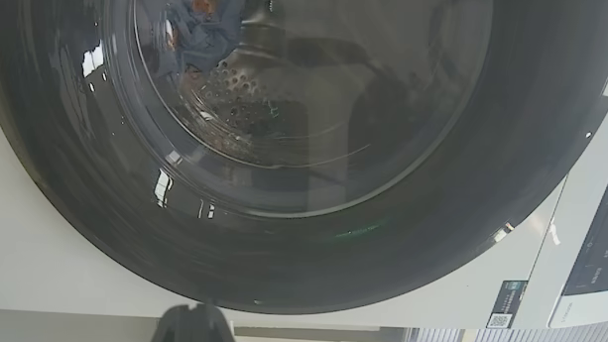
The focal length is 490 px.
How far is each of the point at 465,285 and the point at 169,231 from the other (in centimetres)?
28.9

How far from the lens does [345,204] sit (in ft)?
1.495

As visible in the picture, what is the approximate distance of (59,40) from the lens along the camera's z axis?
35.6 cm

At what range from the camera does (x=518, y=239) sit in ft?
1.547

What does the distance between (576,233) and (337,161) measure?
219 millimetres

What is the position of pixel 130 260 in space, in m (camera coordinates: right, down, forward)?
(-0.160, 0.083, 0.431)

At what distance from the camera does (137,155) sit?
42.8cm

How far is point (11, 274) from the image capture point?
0.484 meters

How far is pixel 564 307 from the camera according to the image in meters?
0.519

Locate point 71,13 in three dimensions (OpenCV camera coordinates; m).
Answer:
(-0.173, -0.120, 0.354)

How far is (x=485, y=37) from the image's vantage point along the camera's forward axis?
385 mm

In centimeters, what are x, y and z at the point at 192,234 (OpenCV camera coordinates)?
(-10.2, 5.9, 44.5)

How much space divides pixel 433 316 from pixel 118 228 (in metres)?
0.329

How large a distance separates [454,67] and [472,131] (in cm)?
5.0

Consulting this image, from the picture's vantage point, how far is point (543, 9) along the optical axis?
1.169 feet

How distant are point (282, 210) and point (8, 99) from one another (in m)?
0.256

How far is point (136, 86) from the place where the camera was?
41.4cm

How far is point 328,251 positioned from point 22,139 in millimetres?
282
